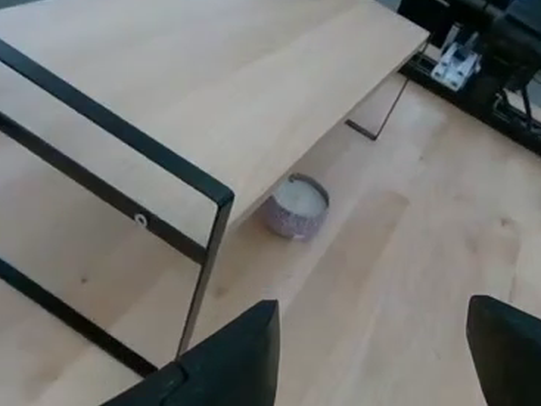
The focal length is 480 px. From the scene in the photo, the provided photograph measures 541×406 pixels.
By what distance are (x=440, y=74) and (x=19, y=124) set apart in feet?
2.10

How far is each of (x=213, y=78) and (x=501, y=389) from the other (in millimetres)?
276

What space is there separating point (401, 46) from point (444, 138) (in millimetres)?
235

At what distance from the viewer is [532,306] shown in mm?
465

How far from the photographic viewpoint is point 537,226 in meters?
0.56

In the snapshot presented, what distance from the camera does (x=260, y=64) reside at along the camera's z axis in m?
0.35

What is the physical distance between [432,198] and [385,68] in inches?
7.67

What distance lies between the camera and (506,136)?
0.70 meters

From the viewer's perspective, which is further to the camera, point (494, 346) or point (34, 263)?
point (34, 263)

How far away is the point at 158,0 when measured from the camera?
1.220ft

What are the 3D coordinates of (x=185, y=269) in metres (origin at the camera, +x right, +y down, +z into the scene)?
(-0.067, 0.053, 0.390)

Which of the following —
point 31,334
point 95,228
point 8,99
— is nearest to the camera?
point 8,99

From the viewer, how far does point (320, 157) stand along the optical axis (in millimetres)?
537

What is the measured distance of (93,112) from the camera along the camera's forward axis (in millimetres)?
215

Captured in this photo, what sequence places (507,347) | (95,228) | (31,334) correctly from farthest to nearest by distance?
1. (95,228)
2. (31,334)
3. (507,347)

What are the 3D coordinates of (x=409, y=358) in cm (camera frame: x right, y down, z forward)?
(11.7, 13.0, 38.4)

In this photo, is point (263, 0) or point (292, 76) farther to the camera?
point (263, 0)

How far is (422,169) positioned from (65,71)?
0.42 m

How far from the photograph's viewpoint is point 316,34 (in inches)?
16.15

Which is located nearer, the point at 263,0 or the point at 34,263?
the point at 34,263

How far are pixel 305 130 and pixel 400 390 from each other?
0.21 meters

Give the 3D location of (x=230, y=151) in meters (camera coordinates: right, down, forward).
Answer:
(-0.021, -0.029, 0.277)

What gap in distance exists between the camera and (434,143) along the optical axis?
2.051 feet
